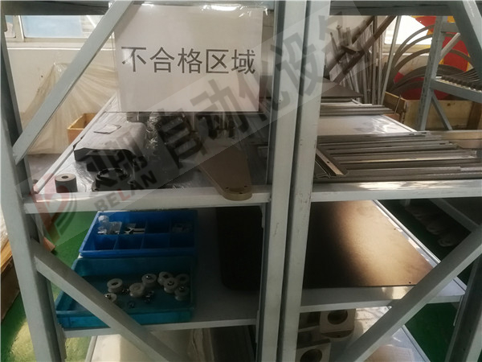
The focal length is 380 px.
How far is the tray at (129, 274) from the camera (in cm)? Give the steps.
Opposite edges: (57, 298), (193, 296)
Physical span ~ 40.6 cm
Apparent span = sqrt((193 - 57)**2 + (298 - 296)**2) = 136 px
Depth = focal length * physical span / apparent span = 380 * 40.6 / 136 = 113.4 cm
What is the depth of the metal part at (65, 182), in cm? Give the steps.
Opposite edges: (54, 183), (76, 183)
Physical span ~ 5.3 cm
Apparent span = 76 - 54 = 22 px
Depth = focal length * physical span / apparent span = 380 * 5.3 / 22 = 91.5 cm
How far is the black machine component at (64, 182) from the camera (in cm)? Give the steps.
Opposite edges: (54, 183), (76, 183)
Physical span ~ 5.3 cm
Apparent span = 76 - 54 = 22 px
Depth = focal length * physical span / apparent span = 380 * 5.3 / 22 = 91.5 cm
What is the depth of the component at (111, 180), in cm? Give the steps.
Opposite edges: (94, 179), (130, 178)
Physical span ~ 8.9 cm
Apparent span = sqrt((130 - 94)**2 + (179 - 178)**2) = 36 px
Depth = focal length * physical span / apparent span = 380 * 8.9 / 36 = 93.9 cm
